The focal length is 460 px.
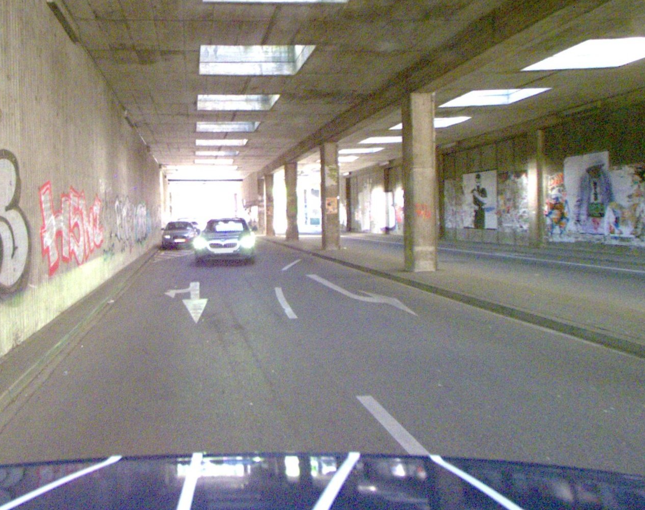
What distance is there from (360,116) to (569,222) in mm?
9435

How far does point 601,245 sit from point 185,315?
50.1 feet

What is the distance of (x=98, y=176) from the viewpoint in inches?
371

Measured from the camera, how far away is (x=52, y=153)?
6.06 meters

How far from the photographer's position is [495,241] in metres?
23.5

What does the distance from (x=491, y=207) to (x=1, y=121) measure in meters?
22.0

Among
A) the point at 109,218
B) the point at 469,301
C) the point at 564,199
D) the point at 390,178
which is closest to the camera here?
the point at 469,301

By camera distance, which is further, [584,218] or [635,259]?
[584,218]

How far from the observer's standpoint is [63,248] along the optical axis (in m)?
6.62

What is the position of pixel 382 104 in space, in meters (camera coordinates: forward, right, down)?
(12.60, 1.37, -3.91)

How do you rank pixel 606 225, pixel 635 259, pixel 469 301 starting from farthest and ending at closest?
1. pixel 606 225
2. pixel 635 259
3. pixel 469 301

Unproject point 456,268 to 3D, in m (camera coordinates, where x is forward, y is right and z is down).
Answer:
(14.46, 3.42, 0.32)

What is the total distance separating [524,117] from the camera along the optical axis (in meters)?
19.0

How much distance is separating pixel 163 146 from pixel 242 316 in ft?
50.7

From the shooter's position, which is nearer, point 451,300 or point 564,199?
point 451,300

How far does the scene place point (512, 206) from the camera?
73.0 ft

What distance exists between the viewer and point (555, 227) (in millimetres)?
20040

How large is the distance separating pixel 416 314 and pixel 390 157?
2328 centimetres

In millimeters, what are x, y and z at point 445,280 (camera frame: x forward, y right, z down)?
(11105, 2412, 514)

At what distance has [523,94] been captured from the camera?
16050mm

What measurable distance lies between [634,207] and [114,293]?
617 inches

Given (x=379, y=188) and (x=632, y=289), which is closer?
(x=632, y=289)

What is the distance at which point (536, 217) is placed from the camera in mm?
20581
